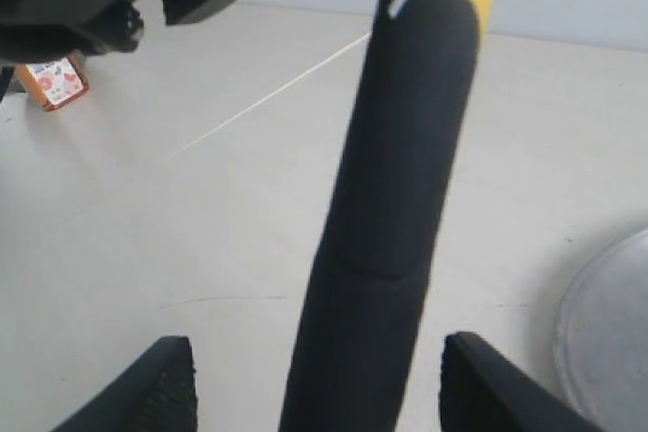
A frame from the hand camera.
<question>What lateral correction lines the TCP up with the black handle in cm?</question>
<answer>0.8 right</answer>
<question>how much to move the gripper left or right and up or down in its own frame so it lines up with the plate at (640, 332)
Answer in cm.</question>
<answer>16.9 right and 9.2 down</answer>
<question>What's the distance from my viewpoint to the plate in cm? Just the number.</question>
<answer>30.9</answer>
